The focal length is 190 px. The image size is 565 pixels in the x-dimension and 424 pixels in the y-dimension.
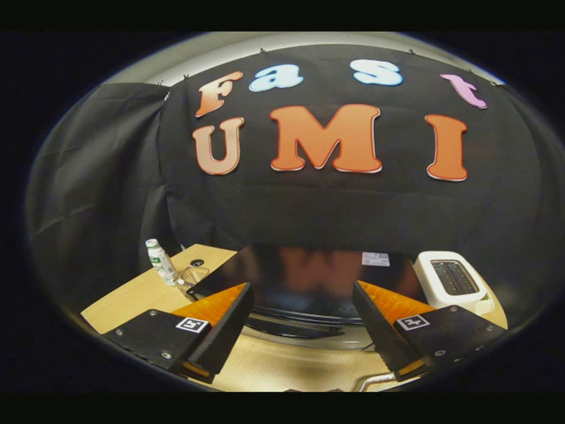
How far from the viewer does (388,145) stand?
0.505m

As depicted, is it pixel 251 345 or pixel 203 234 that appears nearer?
pixel 251 345

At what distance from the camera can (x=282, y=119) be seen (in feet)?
2.002

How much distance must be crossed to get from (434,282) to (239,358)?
413mm

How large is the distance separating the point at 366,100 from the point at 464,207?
533mm

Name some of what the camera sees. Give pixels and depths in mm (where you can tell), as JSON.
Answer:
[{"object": "small bottle", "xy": [160, 261], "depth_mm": 480}, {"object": "white toaster", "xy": [451, 281], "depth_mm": 239}, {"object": "small wire rack", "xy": [193, 274]}, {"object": "counter", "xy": [139, 291]}, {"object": "toaster oven", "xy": [303, 277], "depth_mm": 298}]

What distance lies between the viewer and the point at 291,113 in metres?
0.591

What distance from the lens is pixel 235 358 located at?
0.261m

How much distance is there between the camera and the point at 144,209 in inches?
36.82

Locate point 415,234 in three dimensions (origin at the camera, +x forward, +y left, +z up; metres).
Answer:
(0.546, -0.454, -0.084)

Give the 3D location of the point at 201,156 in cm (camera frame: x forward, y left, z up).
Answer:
(81.4, 38.3, 29.4)

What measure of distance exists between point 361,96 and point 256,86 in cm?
41.0

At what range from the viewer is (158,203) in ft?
3.123

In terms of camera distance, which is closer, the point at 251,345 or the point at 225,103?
the point at 251,345

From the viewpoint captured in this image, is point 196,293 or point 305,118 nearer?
point 196,293

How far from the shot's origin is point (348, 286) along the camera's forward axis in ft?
0.856

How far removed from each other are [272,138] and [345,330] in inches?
26.58

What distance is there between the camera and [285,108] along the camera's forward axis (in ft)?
1.950
